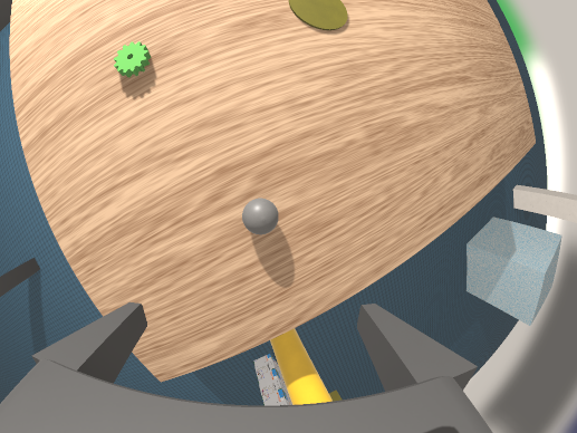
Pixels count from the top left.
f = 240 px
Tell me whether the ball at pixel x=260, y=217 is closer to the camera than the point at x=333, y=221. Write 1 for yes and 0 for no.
1
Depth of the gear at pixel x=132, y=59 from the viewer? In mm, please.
I'd say 203 mm.
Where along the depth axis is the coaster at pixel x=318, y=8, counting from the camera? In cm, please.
Maybe 26.5 cm.
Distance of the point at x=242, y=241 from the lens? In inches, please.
Roughly 11.7 in.
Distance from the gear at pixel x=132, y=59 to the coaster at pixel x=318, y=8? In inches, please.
roughly 10.8 in
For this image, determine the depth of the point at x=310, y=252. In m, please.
Around 0.327 m.
